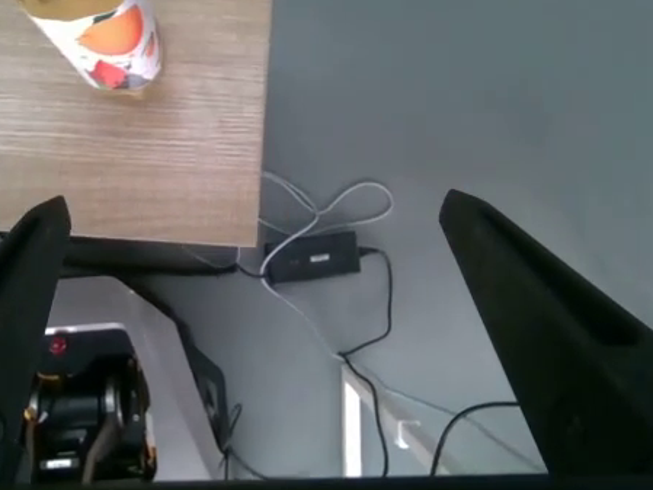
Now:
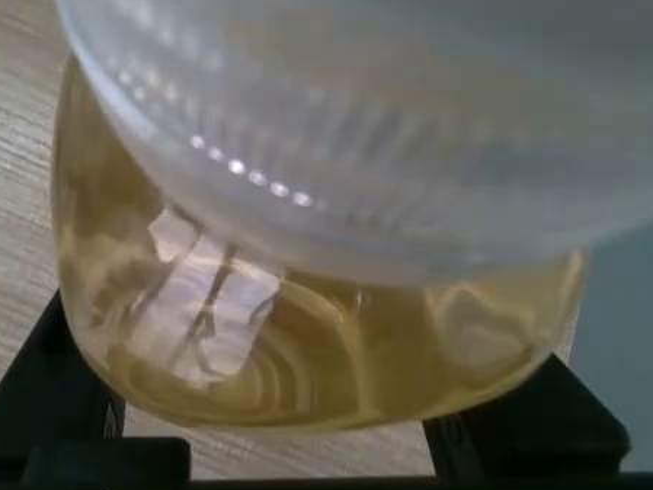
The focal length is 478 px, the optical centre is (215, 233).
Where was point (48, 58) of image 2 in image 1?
out of view
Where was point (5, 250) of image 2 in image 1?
out of view
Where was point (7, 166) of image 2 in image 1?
out of view
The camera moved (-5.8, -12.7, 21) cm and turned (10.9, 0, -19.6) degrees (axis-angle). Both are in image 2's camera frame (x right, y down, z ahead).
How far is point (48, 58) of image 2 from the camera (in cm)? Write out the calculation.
Match in image 1: out of view, so can't triangulate
Depth by eye ≈ 21.0 cm
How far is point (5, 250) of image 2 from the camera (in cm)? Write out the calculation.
Match in image 1: out of view, so can't triangulate
Depth by eye ≈ 19.2 cm
